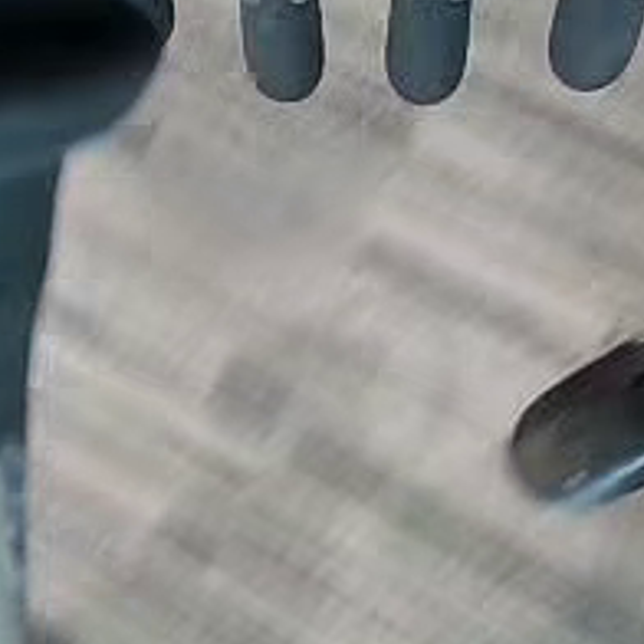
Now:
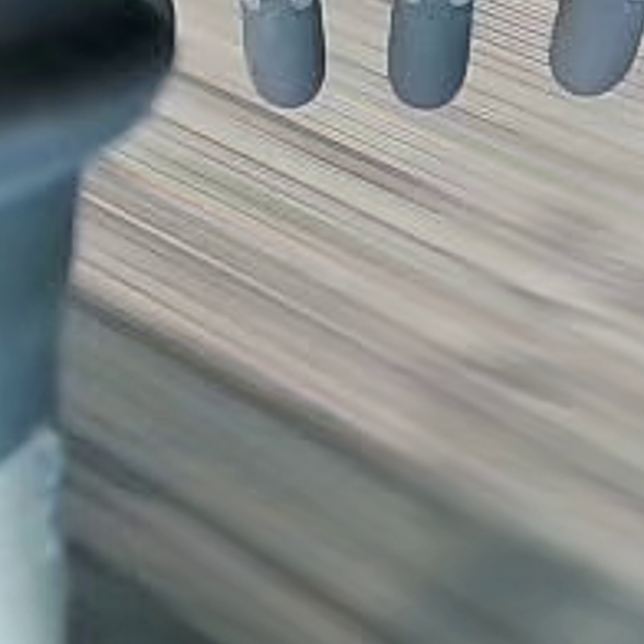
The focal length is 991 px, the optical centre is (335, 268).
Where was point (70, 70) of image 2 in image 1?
on the gripper
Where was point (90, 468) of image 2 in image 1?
out of view
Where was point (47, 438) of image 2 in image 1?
on the gripper
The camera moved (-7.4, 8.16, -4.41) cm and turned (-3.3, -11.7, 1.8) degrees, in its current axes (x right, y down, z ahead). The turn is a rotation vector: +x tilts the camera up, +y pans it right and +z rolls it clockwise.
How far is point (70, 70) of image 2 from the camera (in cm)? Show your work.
Same point in image 1: it moves with the camera, so can't triangulate
Depth by eye ≈ 6.8 cm
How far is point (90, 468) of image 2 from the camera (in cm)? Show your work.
Same point in image 1: out of view, so can't triangulate
Depth by eye ≈ 80.0 cm
